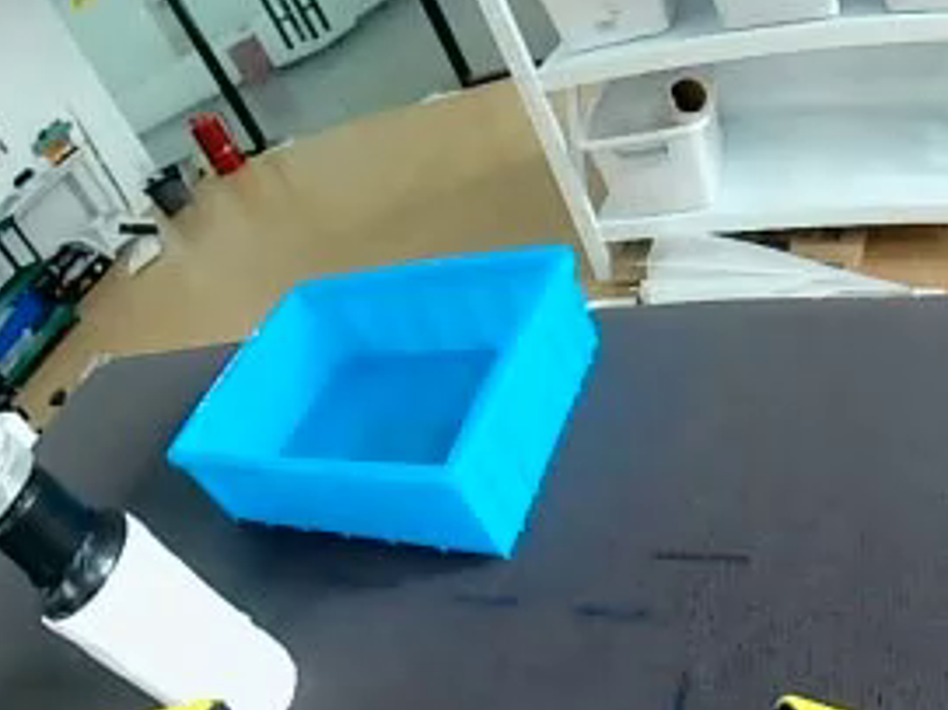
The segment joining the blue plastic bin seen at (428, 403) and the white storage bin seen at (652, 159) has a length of 48.2 inches.
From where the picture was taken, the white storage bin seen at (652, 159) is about 58.8 inches away.
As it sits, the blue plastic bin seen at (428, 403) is 2.8 inches tall.
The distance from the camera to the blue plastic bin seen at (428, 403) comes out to 18.8 inches.
